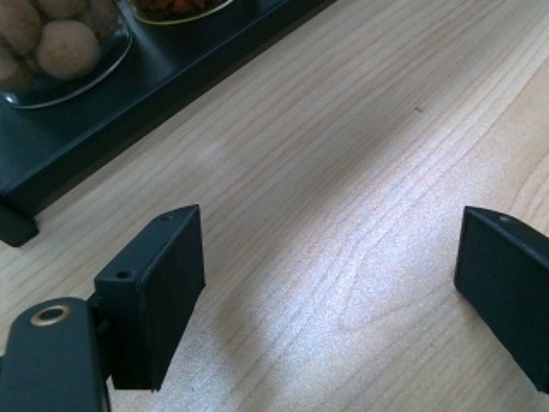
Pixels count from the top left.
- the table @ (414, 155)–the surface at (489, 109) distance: 2.0 inches
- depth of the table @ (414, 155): 7.1 inches
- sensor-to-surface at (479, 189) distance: 6.4 inches
